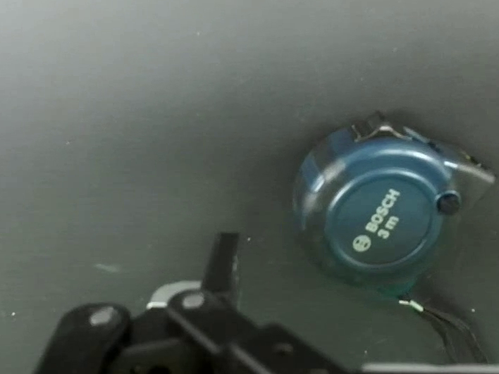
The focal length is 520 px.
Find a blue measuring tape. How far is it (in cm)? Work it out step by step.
Pixel: (384, 218)
Edges: (322, 269), (425, 137)
Size in the image = sqrt((425 - 322)^2 + (269 - 137)^2) = 167 px
True size: about 6.2 cm
Distance = focal length * true size / size in the image = 520 * 6.2 / 167 = 19.3 cm
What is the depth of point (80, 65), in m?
0.191
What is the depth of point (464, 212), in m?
0.201
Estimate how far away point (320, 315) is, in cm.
24.3
